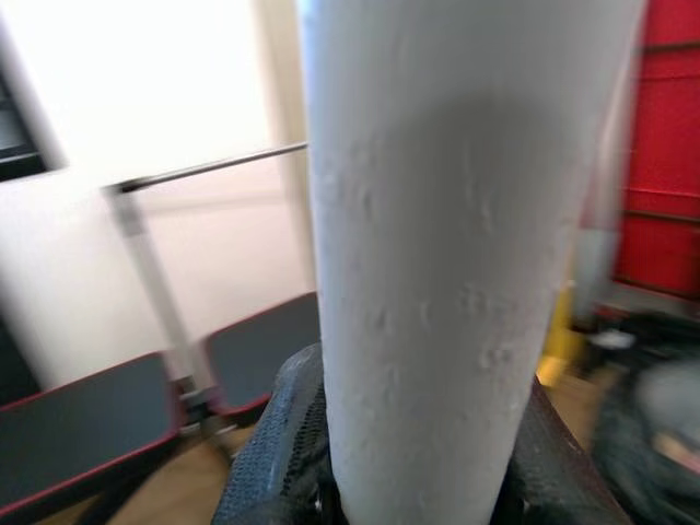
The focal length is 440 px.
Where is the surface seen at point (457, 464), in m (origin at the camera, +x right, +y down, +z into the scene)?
(0.016, 0.030, 0.065)

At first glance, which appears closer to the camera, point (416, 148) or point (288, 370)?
point (416, 148)

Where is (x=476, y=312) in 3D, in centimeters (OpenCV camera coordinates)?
(1.5, 0.7, 5.4)

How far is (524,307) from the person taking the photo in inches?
2.18

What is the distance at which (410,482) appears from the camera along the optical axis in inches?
2.58

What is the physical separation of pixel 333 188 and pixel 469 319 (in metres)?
0.023

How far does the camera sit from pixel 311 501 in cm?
6.2

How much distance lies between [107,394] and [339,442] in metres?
0.875

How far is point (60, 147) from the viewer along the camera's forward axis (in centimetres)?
88.0

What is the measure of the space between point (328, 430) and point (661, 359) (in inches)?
38.75

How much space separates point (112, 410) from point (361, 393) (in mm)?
853

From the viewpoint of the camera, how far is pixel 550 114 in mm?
46

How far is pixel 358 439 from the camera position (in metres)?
0.065

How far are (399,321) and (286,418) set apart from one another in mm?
27

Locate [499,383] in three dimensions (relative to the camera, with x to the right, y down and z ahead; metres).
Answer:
(0.020, 0.017, 0.060)

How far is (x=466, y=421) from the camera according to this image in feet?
0.203

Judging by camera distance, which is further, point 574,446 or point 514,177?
point 574,446

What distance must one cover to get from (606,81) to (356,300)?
0.123 ft

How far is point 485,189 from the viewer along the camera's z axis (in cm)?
4.9

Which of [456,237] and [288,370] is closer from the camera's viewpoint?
[456,237]

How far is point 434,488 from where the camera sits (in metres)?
0.066
